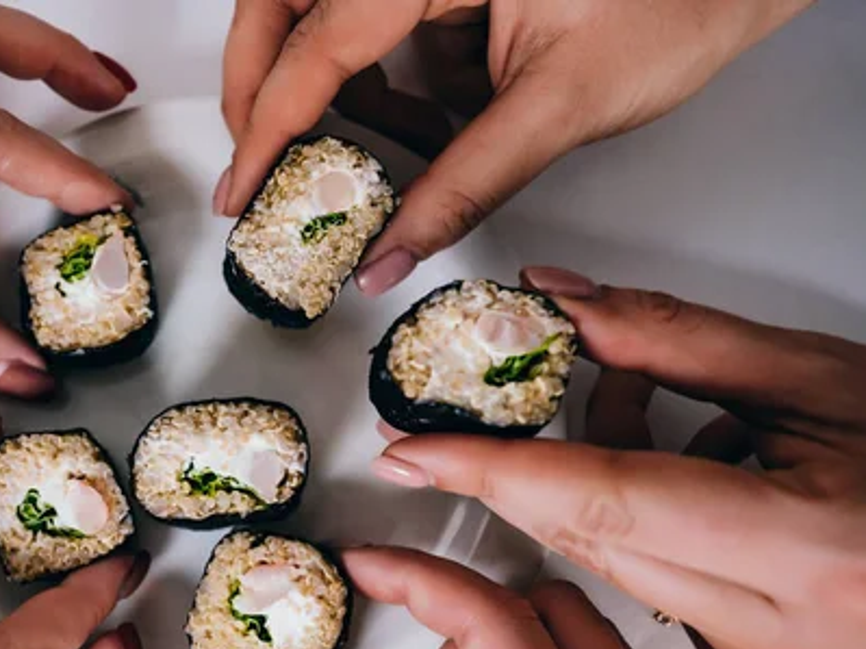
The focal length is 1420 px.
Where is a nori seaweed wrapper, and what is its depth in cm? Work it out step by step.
Location: (439, 411)
Edge pixels: (370, 393), (576, 350)
Size in the image = √((576 − 370)² + (393 − 350)²) = 210 px
True size ≈ 4.6 cm
Distance = focal length × true size / size in the image = 1420 × 4.6 / 210 = 31.1 cm
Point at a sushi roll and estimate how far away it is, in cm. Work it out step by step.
Location: (474, 361)
Edge pixels: (370, 380), (576, 344)
Size in the image = √((576 − 370)² + (380 − 344)²) = 209 px
True size ≈ 4.4 cm
Distance = focal length × true size / size in the image = 1420 × 4.4 / 209 = 29.9 cm
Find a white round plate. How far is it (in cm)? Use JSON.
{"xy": [194, 374], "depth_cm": 33.8}
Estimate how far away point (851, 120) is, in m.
0.355
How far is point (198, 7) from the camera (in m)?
0.359
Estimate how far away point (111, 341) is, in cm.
32.4
